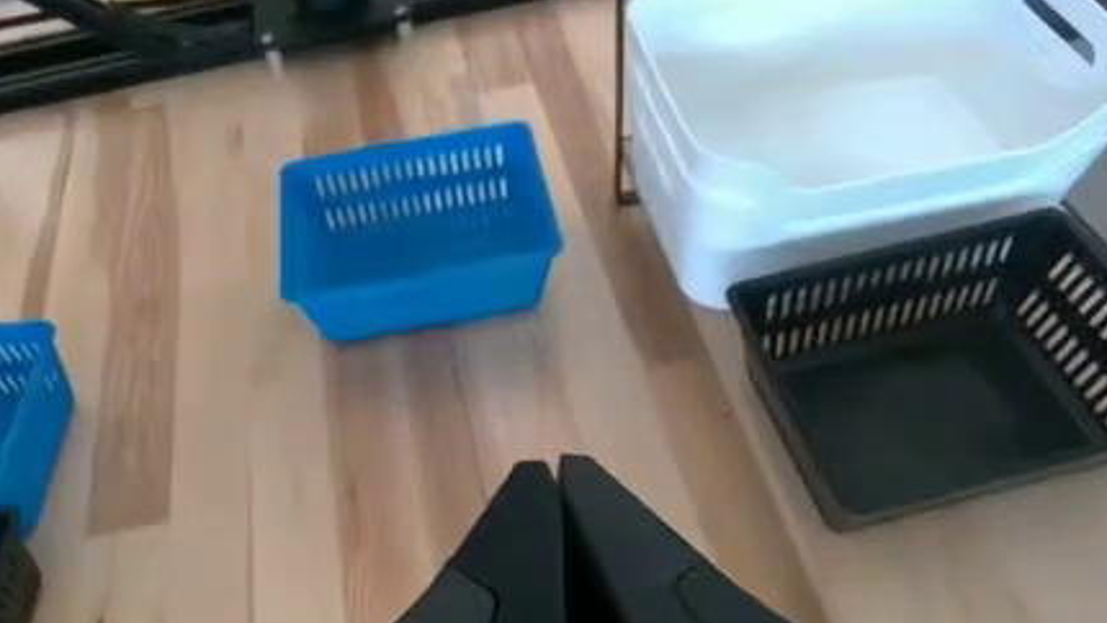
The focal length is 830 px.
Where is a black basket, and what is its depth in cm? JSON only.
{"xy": [966, 377], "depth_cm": 38.6}
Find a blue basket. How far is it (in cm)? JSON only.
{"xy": [410, 222], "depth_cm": 54.0}
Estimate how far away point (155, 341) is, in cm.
51.2
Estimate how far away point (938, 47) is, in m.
0.43
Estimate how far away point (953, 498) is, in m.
0.33
